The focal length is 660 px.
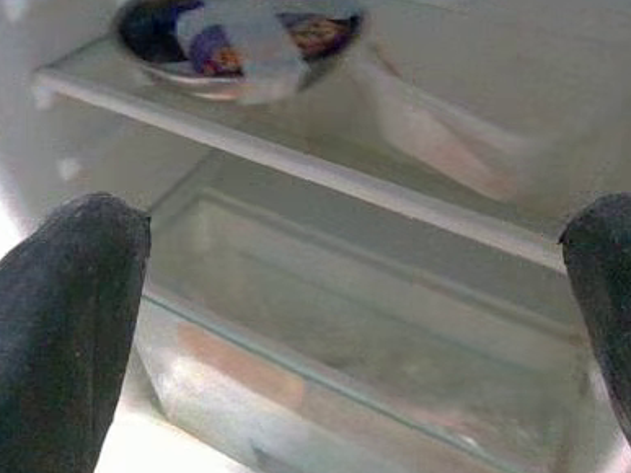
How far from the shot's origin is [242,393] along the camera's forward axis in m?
0.56

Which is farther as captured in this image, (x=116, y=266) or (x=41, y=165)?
(x=41, y=165)

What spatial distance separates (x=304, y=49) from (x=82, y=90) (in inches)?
5.76

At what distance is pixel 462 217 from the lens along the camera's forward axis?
0.32 meters

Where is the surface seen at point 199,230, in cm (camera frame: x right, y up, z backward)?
(-11.3, 0.6, -63.5)

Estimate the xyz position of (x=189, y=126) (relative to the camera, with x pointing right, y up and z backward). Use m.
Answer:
(-0.073, 0.064, -0.377)

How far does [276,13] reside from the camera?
40.4 cm

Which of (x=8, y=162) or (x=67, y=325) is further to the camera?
(x=8, y=162)

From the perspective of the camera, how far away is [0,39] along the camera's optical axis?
0.39 metres

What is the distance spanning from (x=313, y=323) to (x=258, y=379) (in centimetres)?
6.2

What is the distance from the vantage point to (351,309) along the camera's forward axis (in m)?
0.56

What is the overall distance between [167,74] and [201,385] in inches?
12.28

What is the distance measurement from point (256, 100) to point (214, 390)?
0.30 m

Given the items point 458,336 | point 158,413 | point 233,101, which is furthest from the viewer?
point 158,413

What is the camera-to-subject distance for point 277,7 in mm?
411

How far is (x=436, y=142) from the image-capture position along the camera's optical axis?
323 mm

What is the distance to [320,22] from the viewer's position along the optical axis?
15.67 inches

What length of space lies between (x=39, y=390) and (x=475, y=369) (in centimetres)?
45.0

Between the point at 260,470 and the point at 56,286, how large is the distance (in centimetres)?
59.9

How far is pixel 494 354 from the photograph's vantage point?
1.631ft

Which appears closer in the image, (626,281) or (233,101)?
(626,281)

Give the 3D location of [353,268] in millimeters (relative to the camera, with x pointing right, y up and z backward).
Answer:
(31, -26, -574)

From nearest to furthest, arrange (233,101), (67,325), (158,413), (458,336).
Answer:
(67,325) → (233,101) → (458,336) → (158,413)
